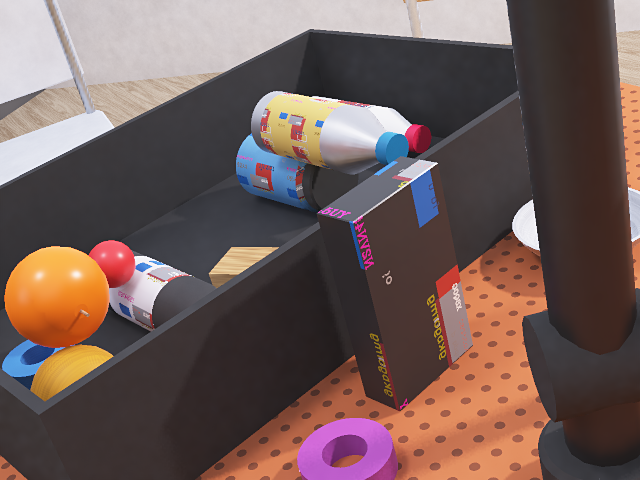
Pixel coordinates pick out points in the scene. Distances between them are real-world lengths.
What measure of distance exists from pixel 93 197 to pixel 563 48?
69.1 cm

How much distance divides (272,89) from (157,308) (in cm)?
42.9

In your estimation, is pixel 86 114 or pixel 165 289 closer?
pixel 165 289

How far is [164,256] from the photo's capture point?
984 millimetres

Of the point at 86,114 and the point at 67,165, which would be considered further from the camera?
the point at 86,114

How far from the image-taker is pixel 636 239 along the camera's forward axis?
0.753m

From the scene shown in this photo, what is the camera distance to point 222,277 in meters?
0.857

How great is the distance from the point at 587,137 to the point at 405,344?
27.1 centimetres

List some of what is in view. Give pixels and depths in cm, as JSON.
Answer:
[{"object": "ball", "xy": [114, 262], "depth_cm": 80.6}]

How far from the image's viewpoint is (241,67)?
3.618 feet

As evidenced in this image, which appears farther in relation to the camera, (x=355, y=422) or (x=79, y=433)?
(x=355, y=422)

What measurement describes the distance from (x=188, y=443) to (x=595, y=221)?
13.39 inches

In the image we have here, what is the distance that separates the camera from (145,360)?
2.037 feet

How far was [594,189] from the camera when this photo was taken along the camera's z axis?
1.490 ft

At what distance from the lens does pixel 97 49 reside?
4554mm

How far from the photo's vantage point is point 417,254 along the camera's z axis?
2.170ft

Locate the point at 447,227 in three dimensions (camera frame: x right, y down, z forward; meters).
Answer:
(0.093, -0.009, 0.679)

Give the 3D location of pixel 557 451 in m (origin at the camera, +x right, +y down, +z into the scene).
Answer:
(0.144, 0.128, 0.566)
